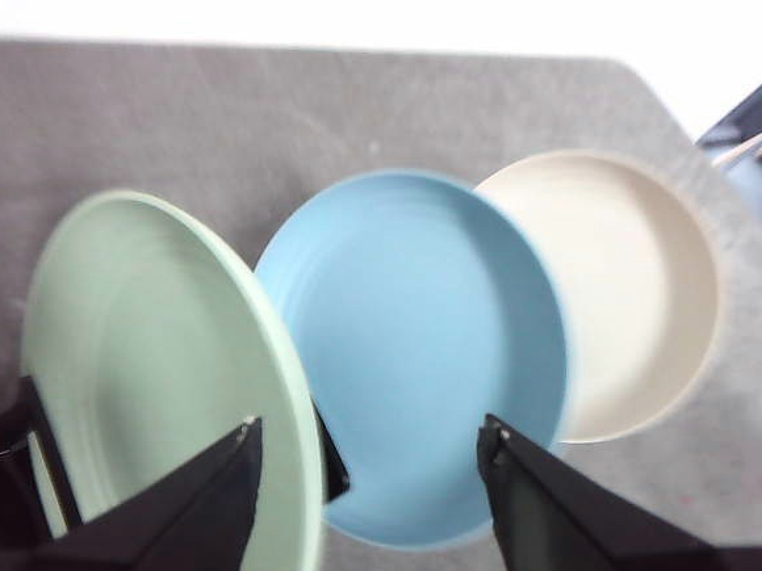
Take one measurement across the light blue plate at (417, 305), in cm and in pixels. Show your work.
Physical span ≈ 19.0 cm
Opposite edges: (374, 173), (477, 532)
Span in pixels = sqrt((477 - 374)^2 + (532 - 173)^2) = 373 px
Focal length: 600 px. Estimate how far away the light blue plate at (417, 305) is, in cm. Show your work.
Distance from the camera = focal length * physical span / span in pixels = 600 * 19.0 / 373 = 30.6 cm
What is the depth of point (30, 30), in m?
0.456
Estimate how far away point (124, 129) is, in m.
0.452
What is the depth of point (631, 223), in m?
0.414
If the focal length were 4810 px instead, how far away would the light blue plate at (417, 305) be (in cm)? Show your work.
Distance from the camera = focal length * physical span / span in pixels = 4810 * 19.0 / 373 = 245.0 cm
